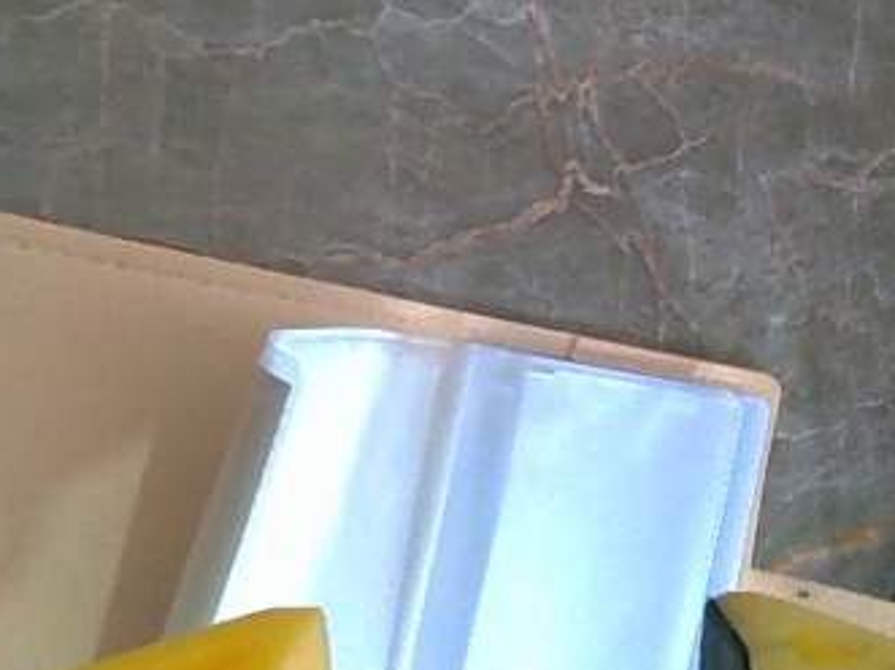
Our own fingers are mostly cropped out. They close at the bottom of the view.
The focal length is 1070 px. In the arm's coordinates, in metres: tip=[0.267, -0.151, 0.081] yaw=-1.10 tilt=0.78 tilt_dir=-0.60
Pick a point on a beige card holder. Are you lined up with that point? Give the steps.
Beige card holder: pixel (87, 379)
Spot straight below the gripper: (184, 475)
Error right in the image ≈ -0.013 m
Error up in the image ≈ 0.016 m
Image right, in the arm's axes = (cos(yaw), sin(yaw)) = (cos(-1.10), sin(-1.10)) = (0.454, -0.891)
Image up, in the arm's axes = (-sin(yaw), cos(yaw)) = (0.891, 0.454)
Move = error right × image right + error up × image up = -0.013 × (0.454, -0.891) + 0.016 × (0.891, 0.454) = (0.008, 0.019) m
New position = tip + move = (0.267, -0.151) + (0.008, 0.019) = (0.275, -0.132) m
Length of the move = √(0.008² + 0.019²) = 0.021 m
Lined up (within 0.02 m)? 0.021 ≥ 0.02, so no
